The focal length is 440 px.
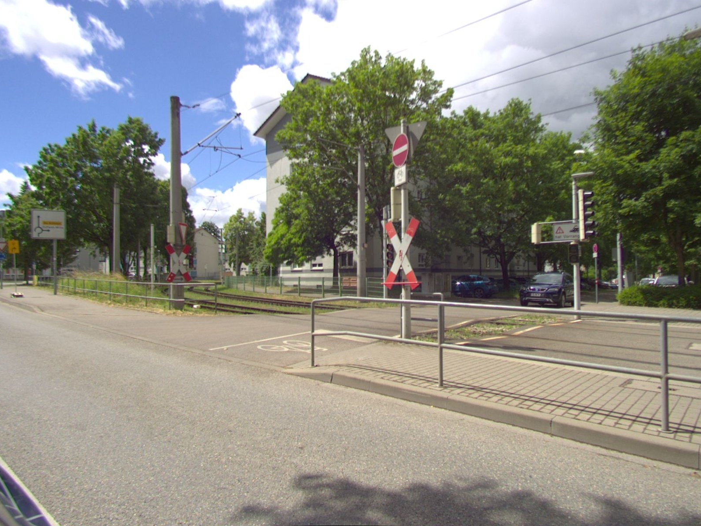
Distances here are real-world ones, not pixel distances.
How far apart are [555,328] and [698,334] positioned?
111 inches

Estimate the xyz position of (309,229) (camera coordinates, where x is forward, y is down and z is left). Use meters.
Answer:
(26.34, -1.94, 2.47)

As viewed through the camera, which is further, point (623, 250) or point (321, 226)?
point (321, 226)

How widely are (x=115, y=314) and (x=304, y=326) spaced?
296 inches

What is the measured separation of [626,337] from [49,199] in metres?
43.2

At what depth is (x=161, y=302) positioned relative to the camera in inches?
658

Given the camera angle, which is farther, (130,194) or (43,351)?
(130,194)

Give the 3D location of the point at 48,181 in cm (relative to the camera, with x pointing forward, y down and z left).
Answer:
(3356, -613, 2335)

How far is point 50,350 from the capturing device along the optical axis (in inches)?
318

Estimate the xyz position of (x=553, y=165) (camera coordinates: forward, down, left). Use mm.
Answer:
(31598, -6772, -14588)

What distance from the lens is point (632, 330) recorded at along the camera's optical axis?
1007cm

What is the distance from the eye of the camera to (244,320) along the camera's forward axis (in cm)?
1211

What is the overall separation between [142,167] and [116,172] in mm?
2588

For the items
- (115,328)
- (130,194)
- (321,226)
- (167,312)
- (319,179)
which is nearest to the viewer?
(115,328)

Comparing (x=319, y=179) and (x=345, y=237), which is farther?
(x=345, y=237)

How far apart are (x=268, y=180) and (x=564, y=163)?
25350mm

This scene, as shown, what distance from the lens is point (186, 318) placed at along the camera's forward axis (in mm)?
12982

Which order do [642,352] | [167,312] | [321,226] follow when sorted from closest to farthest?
1. [642,352]
2. [167,312]
3. [321,226]

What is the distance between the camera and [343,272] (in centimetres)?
3464

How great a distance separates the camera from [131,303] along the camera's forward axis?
17.6m

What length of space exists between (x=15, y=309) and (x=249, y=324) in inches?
465

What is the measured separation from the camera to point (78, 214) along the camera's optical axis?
34785 mm

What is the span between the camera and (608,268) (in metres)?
72.1
